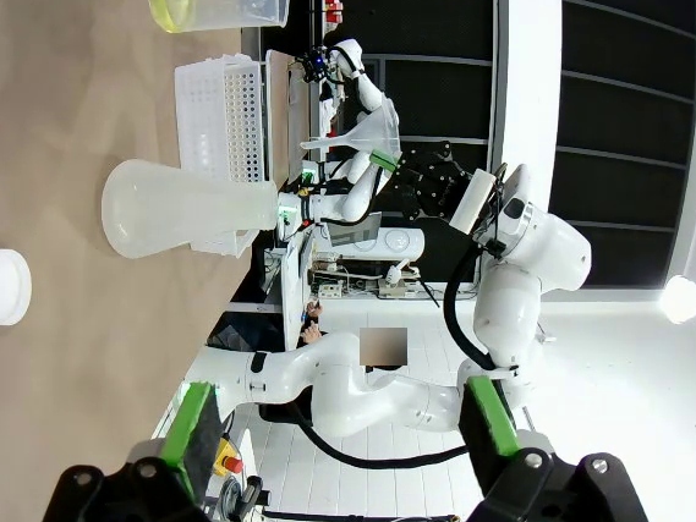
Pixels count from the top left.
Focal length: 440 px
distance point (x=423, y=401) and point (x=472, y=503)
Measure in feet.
I'd say 7.9 feet.
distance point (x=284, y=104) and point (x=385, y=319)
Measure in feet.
I'd say 10.9 feet.
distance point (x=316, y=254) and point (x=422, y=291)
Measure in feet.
I'd say 7.6 feet.
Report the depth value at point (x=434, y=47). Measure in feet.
Roughly 13.3 feet from the viewpoint.
